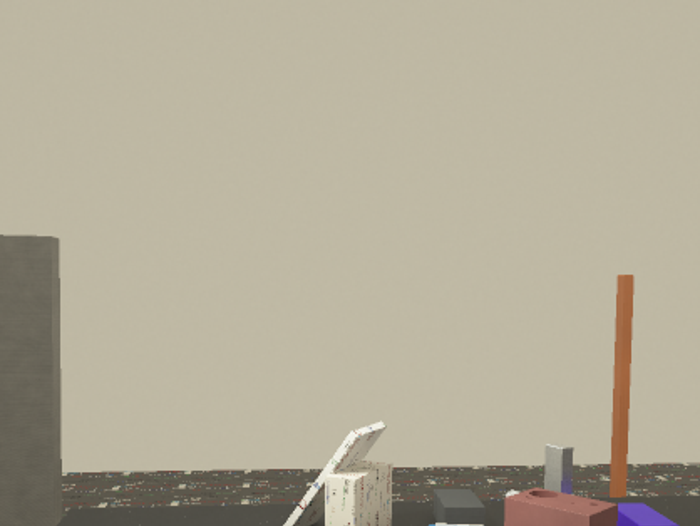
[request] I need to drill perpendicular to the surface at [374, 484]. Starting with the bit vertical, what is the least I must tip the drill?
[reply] 90°
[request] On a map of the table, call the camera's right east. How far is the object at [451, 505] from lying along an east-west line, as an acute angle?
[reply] 87°
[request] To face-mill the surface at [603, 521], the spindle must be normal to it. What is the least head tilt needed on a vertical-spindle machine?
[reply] 89°
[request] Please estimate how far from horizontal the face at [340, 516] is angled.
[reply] 90°
